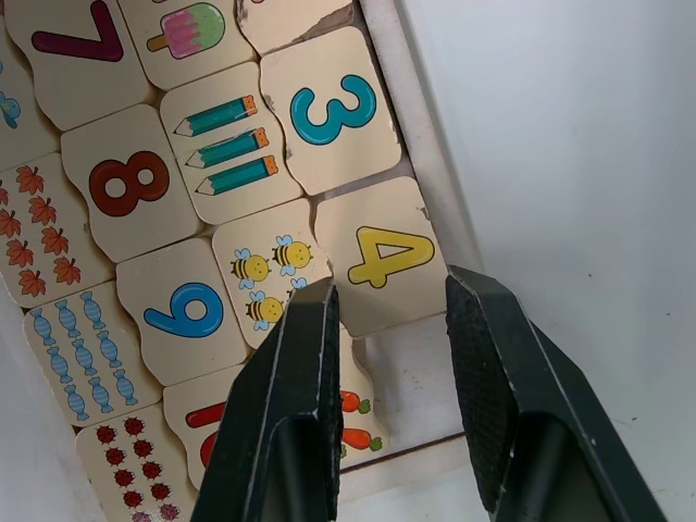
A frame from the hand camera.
Find the depth of point column 387, row 427. Answer in metres. A rough figure will do. Just the number.
Answer:
0.12
How far away does point column 211, row 250 sit from the point where this was shot in metres? A rough figure will do. Just the number.
Answer:
0.11
If I'm looking through this camera, how far away is point column 444, row 77 in metres? A rough figure will do. Just the number.
Answer:
0.10
How far off is point column 387, row 427 from point column 117, row 214 in metres? A rough figure will do. Just the number.
Answer:
0.09
Tell me the distance between the camera and point column 65, row 502. Answer in metres. A rough figure will do. Just the number.
Answer:
0.13
